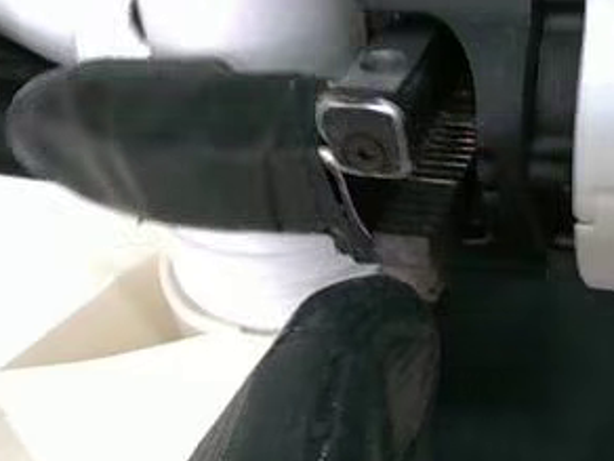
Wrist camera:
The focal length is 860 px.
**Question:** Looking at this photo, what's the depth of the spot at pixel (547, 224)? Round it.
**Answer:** Roughly 5 inches

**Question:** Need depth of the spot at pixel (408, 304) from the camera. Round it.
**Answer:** Roughly 3 inches

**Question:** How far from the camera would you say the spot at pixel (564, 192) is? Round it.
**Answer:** Roughly 4 inches

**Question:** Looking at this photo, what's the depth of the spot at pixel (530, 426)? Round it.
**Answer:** Roughly 8 inches

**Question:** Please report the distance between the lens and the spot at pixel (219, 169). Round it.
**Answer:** Roughly 5 inches

